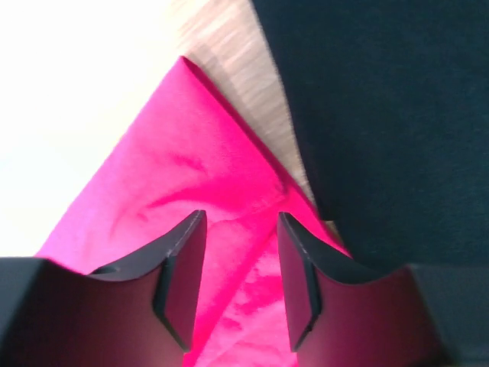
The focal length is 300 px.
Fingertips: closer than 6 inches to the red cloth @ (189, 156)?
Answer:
Yes.
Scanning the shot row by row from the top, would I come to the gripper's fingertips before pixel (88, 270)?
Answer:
Yes.
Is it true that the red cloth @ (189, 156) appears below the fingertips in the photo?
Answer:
No.
